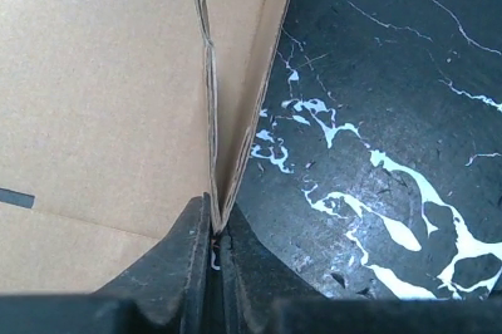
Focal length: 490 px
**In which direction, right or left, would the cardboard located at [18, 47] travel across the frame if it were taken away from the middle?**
left

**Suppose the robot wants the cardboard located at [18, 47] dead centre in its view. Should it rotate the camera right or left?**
left

